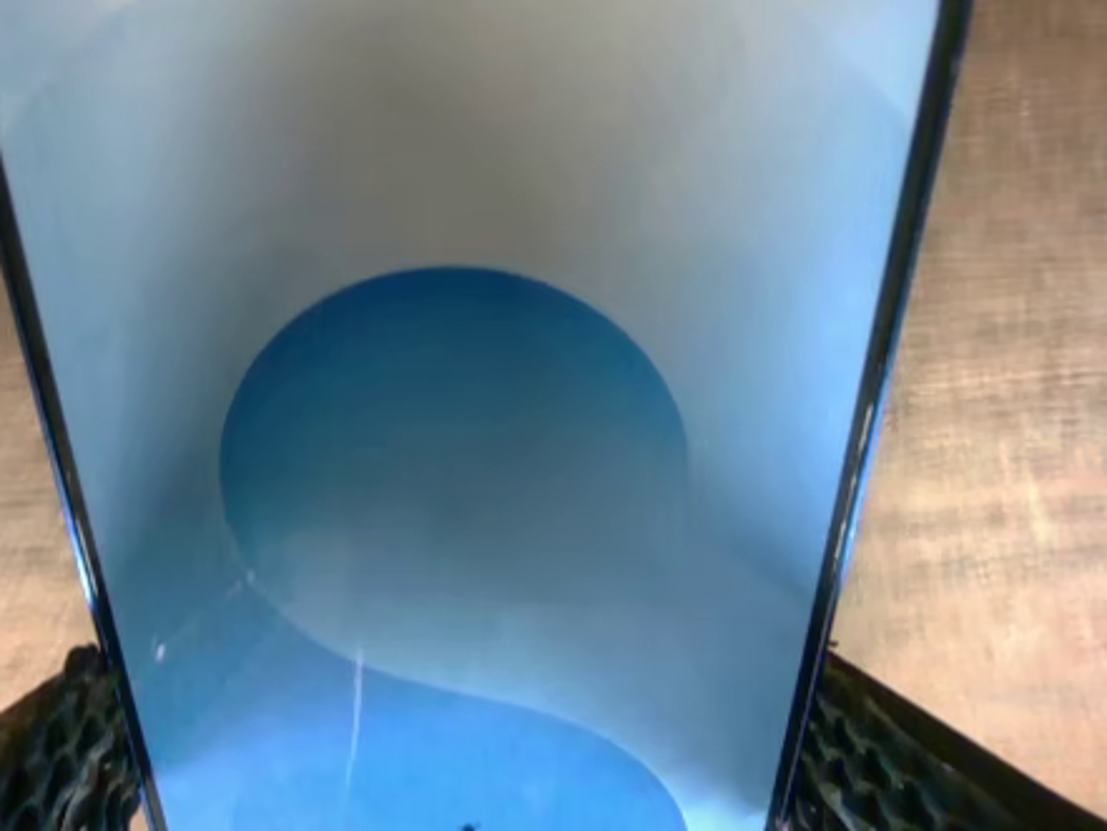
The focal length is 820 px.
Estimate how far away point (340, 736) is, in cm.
8.8
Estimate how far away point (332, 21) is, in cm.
6.0
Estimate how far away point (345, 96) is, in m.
0.06
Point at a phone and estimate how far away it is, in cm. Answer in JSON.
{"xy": [458, 219], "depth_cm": 6.6}
